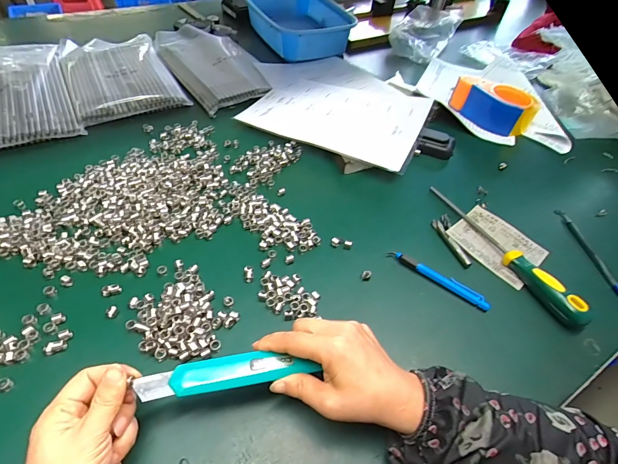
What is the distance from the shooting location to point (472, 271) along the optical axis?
43.8 cm

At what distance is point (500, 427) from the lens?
10.31 inches

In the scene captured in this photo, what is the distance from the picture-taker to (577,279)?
517 millimetres

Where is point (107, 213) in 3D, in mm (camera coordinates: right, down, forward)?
(-262, -24, 449)

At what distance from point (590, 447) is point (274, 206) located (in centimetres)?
38.9

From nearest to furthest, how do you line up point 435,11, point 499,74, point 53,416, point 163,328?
point 53,416, point 163,328, point 499,74, point 435,11

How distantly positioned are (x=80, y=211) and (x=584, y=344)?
62.6 cm

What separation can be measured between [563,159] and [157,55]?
851 millimetres

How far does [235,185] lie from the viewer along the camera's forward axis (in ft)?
1.65

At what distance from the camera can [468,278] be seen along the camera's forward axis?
1.418 feet

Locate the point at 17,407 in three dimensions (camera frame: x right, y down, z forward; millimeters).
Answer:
(-262, 158, 310)

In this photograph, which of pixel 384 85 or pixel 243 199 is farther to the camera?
pixel 384 85

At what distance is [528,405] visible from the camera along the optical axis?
27.9 cm

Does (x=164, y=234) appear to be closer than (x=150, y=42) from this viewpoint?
Yes

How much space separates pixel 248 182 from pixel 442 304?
1.017 feet

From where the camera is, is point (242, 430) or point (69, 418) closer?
point (69, 418)

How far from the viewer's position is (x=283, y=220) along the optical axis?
1.509 ft

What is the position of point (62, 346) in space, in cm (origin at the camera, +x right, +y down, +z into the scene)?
(-23.9, 11.2, 33.6)

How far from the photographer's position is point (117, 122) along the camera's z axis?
604 millimetres

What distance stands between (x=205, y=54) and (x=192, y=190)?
437 millimetres

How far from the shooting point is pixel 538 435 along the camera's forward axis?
25.9cm

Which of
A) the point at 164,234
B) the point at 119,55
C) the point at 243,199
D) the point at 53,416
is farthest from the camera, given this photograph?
the point at 119,55

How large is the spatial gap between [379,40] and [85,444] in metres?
1.01
